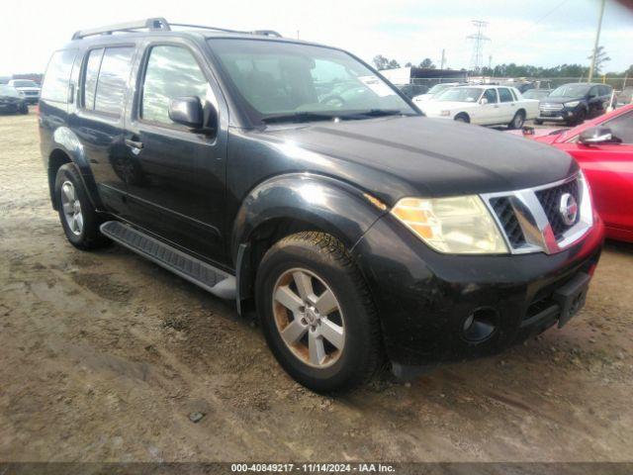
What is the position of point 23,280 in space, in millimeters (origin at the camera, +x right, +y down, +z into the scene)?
(-2331, 342, 3959)

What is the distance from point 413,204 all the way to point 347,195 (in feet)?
0.99

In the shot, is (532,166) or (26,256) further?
(26,256)

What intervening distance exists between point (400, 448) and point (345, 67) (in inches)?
106

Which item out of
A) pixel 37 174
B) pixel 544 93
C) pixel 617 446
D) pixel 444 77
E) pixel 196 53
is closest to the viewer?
pixel 617 446

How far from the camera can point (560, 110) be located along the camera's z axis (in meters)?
18.8

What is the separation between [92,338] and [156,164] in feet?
3.84

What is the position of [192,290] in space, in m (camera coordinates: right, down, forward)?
(-0.95, 0.41, 3.82)

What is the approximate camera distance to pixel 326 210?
2.24 meters

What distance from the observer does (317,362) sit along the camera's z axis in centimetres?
249

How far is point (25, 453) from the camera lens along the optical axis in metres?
2.14

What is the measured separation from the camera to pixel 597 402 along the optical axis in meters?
2.52

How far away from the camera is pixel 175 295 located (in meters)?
3.72

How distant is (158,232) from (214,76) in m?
1.25

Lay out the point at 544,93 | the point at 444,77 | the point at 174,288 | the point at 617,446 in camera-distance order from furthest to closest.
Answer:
the point at 444,77 > the point at 544,93 > the point at 174,288 > the point at 617,446

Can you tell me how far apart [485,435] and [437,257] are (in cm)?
91

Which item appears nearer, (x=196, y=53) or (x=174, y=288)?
(x=196, y=53)

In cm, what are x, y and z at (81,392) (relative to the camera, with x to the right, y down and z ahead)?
(-120, 79, 255)

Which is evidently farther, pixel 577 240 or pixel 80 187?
pixel 80 187

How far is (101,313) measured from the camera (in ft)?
11.2

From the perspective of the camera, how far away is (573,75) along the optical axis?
54.5 metres

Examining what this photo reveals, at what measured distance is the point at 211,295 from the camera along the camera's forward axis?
12.3 ft

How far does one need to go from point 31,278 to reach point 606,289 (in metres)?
4.56
